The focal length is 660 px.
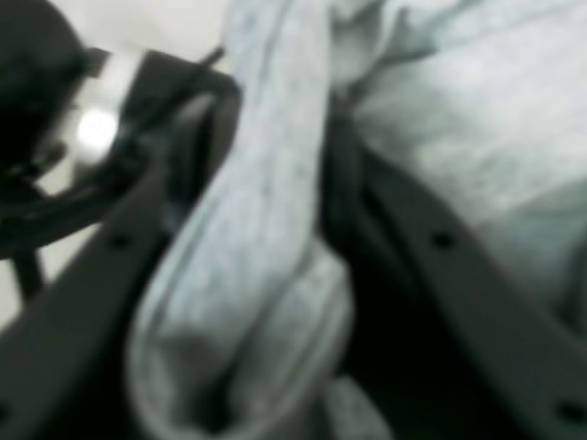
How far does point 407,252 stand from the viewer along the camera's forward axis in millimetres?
84

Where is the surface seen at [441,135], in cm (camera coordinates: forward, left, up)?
(12.5, -2.8, 1.6)

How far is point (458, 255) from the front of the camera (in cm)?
8.1

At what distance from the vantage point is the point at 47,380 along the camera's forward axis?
6.3cm

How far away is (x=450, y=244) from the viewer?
8.4 cm

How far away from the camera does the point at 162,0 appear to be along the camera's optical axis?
18.85 inches

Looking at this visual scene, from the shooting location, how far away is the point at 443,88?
123 mm

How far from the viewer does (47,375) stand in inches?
2.52

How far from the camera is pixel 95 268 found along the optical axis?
80 mm

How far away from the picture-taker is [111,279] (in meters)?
0.08

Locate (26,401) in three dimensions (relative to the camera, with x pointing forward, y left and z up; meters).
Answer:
(0.061, 0.024, -0.016)
